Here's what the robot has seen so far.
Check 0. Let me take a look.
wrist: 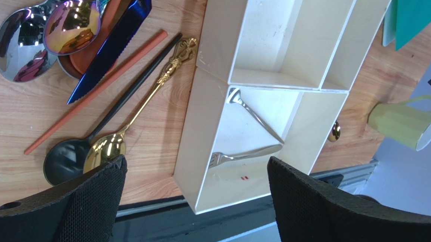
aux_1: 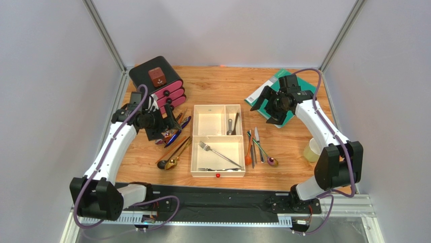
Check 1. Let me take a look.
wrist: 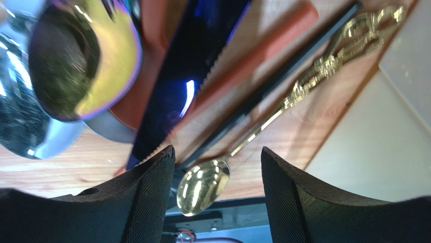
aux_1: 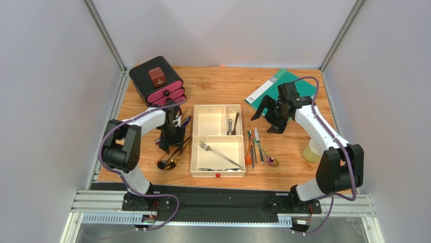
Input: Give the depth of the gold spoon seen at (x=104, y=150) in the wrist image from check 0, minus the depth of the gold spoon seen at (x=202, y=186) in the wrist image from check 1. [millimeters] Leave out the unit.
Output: 76
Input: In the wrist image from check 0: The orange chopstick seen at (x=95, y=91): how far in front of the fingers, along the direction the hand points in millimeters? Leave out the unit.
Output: 107
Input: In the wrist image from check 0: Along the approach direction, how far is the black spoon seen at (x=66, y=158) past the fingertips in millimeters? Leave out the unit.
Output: 54
